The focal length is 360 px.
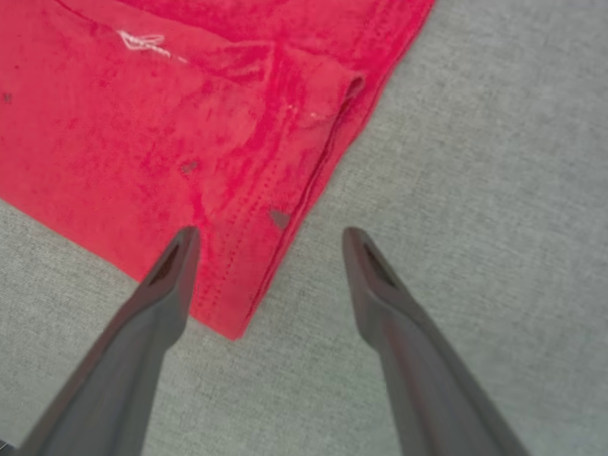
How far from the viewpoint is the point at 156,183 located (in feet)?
0.440

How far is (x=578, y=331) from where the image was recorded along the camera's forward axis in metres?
0.146

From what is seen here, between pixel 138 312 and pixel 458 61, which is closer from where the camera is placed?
pixel 138 312

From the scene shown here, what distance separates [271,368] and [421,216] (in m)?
0.083

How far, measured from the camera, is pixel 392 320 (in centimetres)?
7.8

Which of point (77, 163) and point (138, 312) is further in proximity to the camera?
point (77, 163)

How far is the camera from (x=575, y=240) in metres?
0.142

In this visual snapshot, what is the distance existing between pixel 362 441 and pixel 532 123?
0.456 feet

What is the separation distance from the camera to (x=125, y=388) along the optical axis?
6.1 centimetres

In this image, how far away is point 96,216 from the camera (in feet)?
0.449

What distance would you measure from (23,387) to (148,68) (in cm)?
15.0

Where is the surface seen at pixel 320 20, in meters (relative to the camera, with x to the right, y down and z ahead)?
(0.006, -0.075, 0.128)

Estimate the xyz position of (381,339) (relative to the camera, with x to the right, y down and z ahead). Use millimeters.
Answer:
(16, 24, 81)

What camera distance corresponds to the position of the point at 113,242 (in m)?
0.138

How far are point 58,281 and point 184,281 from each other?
8.6 cm

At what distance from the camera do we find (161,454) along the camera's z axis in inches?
5.92

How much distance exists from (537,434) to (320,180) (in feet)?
0.434

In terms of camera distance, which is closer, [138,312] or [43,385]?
[138,312]

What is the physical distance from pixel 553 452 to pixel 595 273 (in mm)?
74

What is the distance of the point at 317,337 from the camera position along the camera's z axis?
14.2 cm

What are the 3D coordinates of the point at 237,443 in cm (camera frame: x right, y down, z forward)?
(-2.8, 9.0, 14.9)
